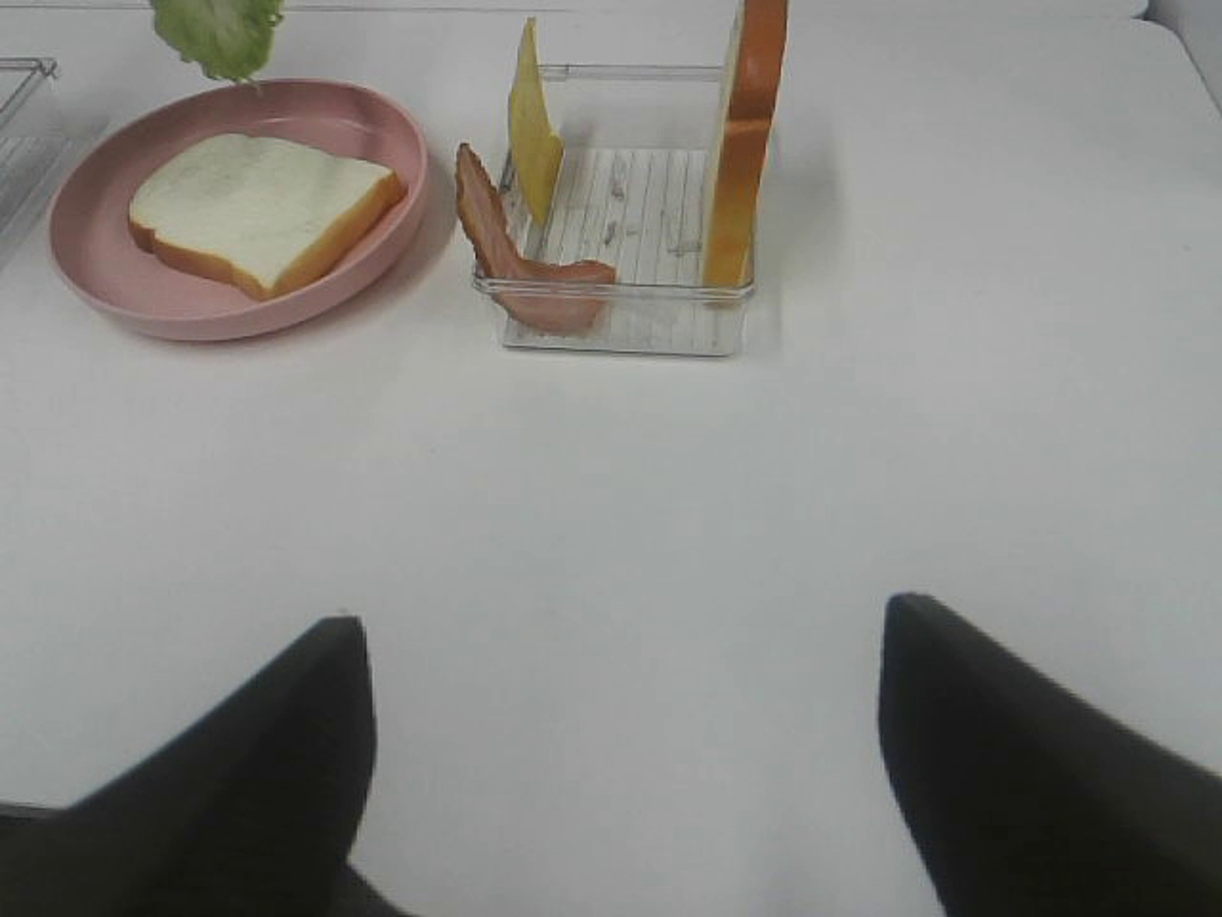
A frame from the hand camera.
I'd like to know the width of the bread slice at (x=256, y=214).
130mm
depth from camera for the plate at (x=340, y=119)
590mm
